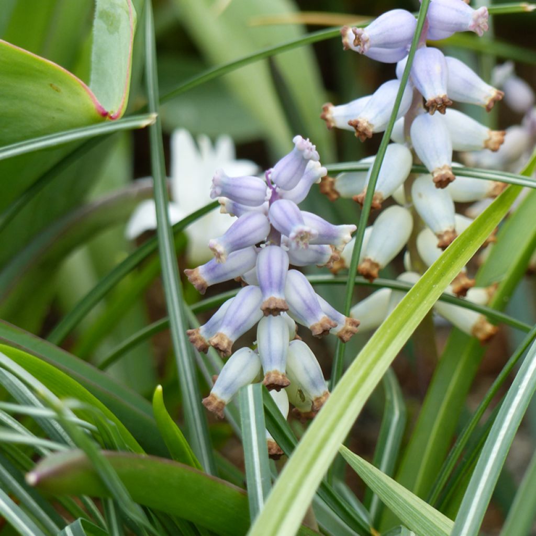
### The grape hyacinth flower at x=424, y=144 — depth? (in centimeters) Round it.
approx. 12 cm

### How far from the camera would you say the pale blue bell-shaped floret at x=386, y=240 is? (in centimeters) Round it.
approx. 13 cm

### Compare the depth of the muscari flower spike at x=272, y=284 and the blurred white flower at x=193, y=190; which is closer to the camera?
the muscari flower spike

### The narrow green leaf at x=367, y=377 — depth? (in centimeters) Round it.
approx. 10 cm

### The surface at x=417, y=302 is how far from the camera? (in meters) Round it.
approx. 0.11 m

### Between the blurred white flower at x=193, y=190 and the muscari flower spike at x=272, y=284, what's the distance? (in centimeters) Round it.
approx. 8 cm

